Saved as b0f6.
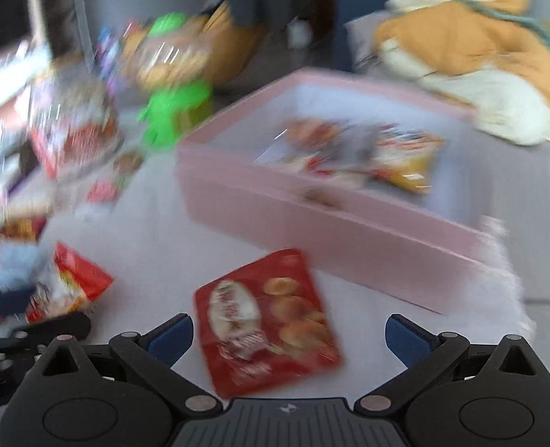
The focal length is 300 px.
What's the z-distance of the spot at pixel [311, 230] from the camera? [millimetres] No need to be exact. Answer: 171 mm
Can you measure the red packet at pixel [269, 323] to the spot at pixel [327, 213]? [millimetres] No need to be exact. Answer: 66 mm
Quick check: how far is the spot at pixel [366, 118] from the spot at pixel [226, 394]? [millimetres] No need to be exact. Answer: 288 mm
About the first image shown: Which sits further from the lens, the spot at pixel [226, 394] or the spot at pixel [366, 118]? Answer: the spot at pixel [366, 118]
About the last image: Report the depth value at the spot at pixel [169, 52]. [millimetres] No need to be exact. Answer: 262 mm
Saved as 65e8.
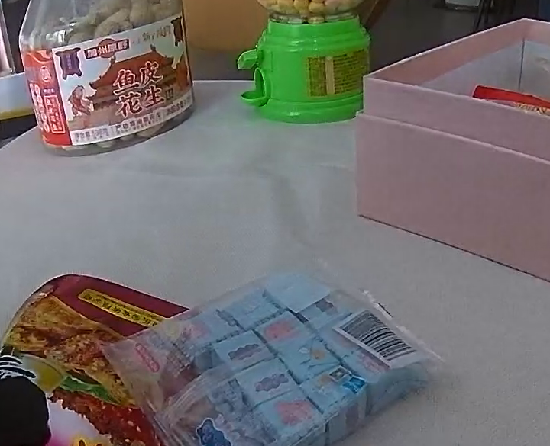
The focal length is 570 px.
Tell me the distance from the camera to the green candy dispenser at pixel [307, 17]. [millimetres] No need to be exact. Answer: 359 mm
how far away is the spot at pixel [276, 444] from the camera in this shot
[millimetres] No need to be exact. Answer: 145 mm
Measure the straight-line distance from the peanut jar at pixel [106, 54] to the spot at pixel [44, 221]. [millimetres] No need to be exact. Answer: 115 mm
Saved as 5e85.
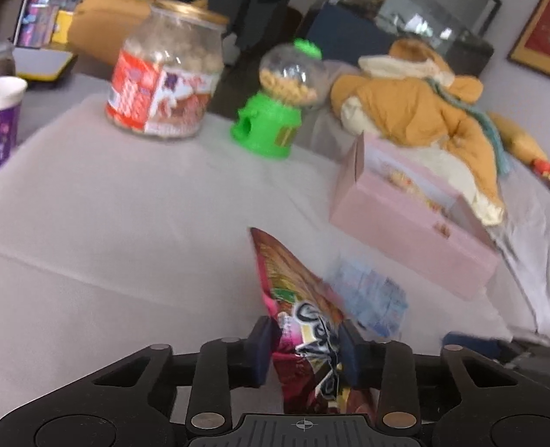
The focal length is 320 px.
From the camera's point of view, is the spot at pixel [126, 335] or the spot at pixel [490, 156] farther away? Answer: the spot at pixel [490, 156]
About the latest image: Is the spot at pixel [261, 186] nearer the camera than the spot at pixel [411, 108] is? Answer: yes
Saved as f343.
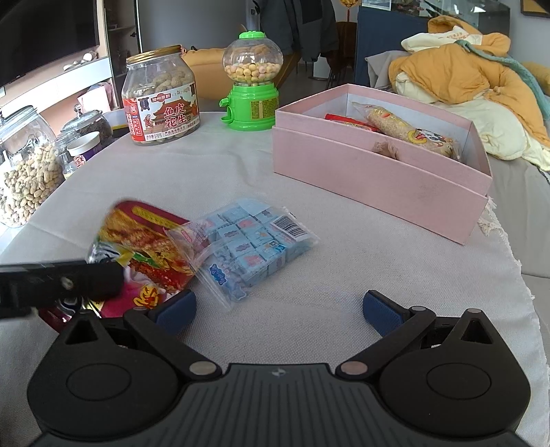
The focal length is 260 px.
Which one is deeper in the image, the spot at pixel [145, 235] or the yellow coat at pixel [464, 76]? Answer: the yellow coat at pixel [464, 76]
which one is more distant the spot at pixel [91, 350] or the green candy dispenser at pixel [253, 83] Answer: the green candy dispenser at pixel [253, 83]
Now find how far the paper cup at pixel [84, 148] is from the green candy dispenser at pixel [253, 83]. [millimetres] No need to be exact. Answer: 367 mm
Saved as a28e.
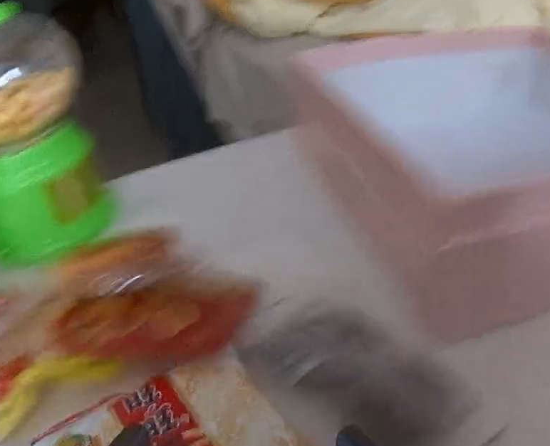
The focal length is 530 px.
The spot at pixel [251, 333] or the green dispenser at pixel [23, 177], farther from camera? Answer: the green dispenser at pixel [23, 177]
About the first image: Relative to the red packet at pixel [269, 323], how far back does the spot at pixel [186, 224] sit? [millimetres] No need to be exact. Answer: 80 mm
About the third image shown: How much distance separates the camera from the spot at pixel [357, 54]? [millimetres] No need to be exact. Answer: 1419 mm
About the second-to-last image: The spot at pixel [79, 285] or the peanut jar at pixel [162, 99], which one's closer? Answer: the spot at pixel [79, 285]
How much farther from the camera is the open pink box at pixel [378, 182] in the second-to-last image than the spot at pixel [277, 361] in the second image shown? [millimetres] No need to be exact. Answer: 32 mm
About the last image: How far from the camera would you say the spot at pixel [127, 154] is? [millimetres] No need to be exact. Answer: 1786 mm
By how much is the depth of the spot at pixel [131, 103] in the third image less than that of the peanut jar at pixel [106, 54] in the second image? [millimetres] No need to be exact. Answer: 55 mm
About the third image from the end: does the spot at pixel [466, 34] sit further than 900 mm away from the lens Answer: yes
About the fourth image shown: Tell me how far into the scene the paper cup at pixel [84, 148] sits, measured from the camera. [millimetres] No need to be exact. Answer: 391 mm
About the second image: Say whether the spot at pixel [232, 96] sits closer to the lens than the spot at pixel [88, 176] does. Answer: no
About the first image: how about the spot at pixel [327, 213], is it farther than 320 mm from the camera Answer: no
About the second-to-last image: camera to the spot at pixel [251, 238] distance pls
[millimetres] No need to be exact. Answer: 175 mm
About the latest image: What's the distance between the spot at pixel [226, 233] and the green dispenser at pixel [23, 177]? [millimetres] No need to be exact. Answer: 120 mm
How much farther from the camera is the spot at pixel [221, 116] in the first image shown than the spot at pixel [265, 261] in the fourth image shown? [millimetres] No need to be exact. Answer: 65 mm
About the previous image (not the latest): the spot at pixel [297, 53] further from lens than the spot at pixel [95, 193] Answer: yes
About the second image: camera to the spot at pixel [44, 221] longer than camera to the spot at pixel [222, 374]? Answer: yes
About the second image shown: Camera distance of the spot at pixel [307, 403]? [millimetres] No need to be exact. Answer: 154 mm
